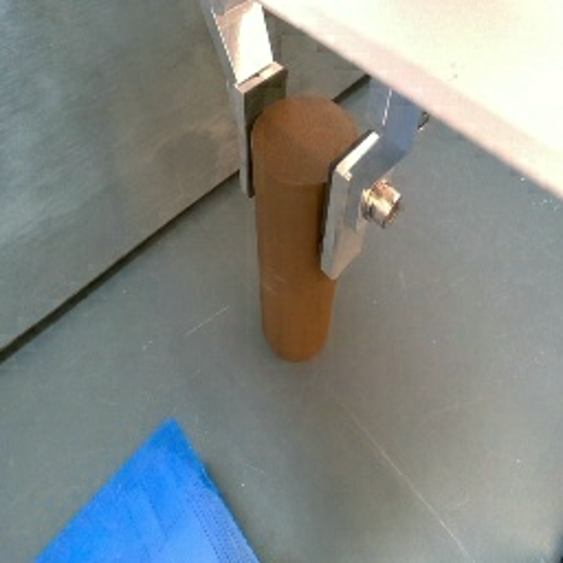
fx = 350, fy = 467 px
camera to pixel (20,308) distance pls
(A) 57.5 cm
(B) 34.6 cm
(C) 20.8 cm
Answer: C
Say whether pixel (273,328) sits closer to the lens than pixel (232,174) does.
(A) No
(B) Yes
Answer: B
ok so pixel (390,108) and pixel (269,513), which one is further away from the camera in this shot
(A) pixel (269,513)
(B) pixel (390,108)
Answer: A
